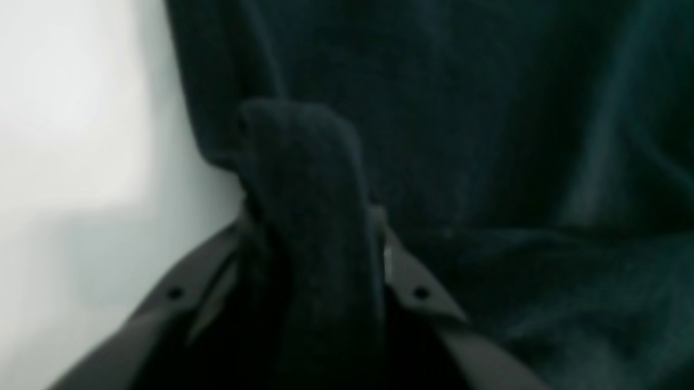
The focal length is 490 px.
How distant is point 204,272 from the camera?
92 mm

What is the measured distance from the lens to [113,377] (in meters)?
0.062

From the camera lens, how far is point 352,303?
0.089 metres

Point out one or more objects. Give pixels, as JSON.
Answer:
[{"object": "shirt", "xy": [304, 192]}]

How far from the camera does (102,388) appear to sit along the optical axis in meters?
0.060

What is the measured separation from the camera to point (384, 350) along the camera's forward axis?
87 mm
